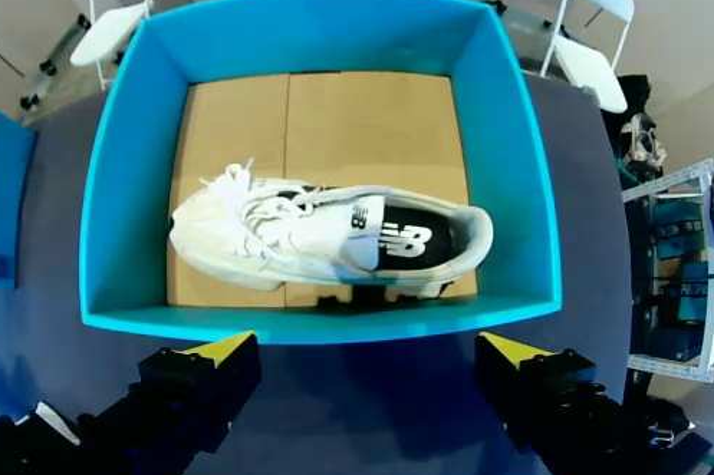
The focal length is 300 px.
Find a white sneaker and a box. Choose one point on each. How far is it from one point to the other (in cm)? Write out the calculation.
White sneaker: at (263, 234), depth ≈ 22.5 cm
Box: at (295, 29), depth ≈ 26.6 cm
Offset in the image plane ≈ 21.7 cm
Depth offset = 26.6 - 22.5 = 4.1 cm
Straight-line distance = √(offset in the image plane² + depth offset²) = √(21.7² + 4.1²) = 22.1 cm
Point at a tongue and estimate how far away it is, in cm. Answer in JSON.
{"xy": [339, 230], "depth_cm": 21.1}
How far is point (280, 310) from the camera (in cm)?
27.8
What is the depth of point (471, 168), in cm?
32.8
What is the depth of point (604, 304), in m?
0.344
